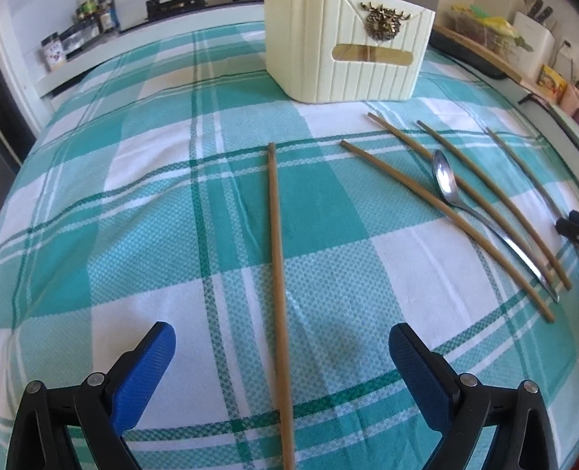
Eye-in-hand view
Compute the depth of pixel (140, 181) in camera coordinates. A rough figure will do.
7in
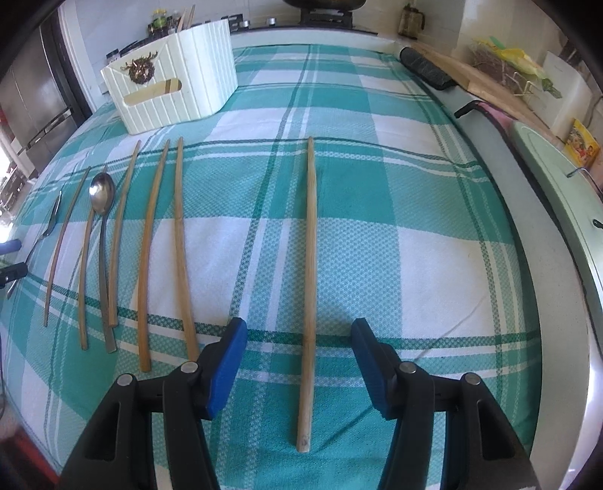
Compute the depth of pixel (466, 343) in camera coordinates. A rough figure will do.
4in
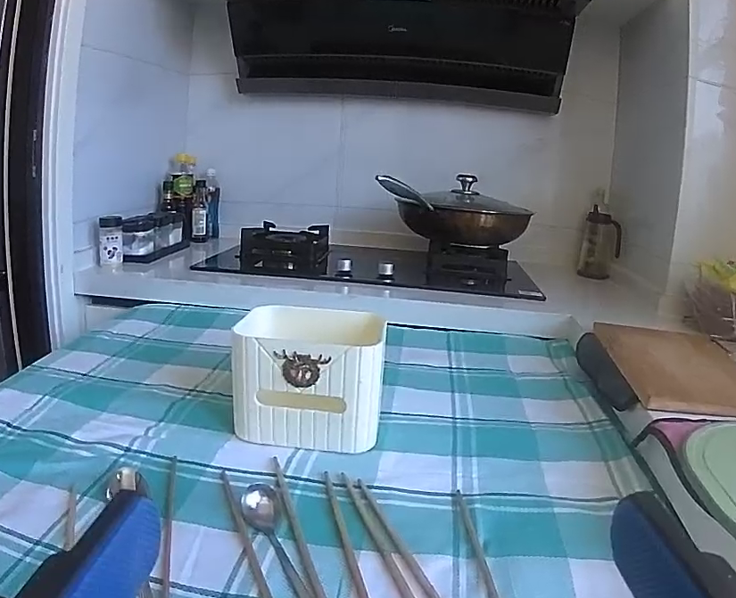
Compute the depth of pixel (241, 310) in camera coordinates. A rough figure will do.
41in
